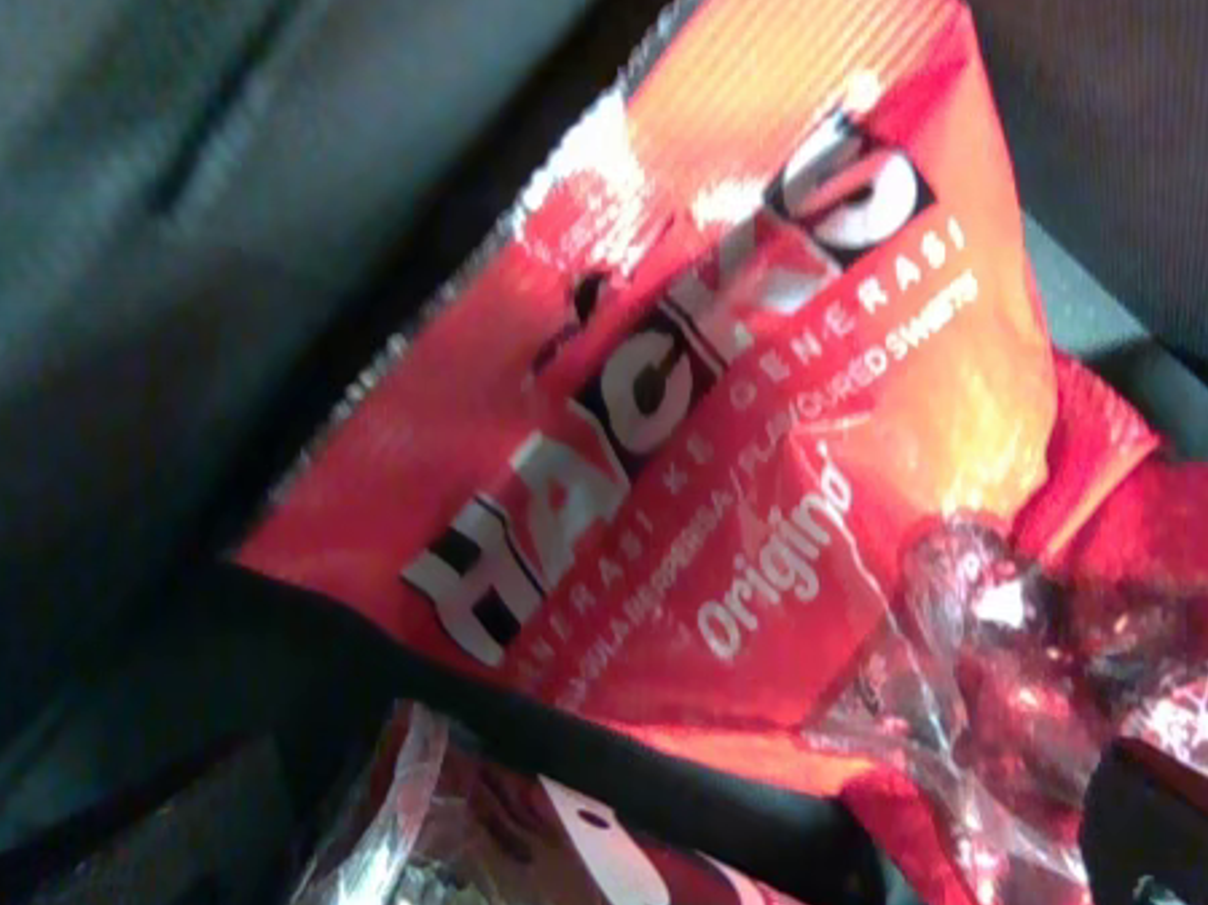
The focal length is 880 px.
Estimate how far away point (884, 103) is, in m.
0.107
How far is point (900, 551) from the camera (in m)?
0.107
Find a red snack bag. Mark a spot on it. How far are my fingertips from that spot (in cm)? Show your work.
Where the fingertips would meet: pixel (667, 779), depth ≈ 9.5 cm
Red snack bag: pixel (608, 500), depth ≈ 10.7 cm
Ahead = object depth − fingertip depth = 10.7 − 9.5 = 1.2 cm
Right of the fingertips ≈ -0.7 cm
Down from the fingertips ≈ -3.0 cm
Total distance = √(ahead² + right² + down²) = √(1.2² + (-0.7)² + (-3.0)²) = 3.3 cm
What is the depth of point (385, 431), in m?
0.104
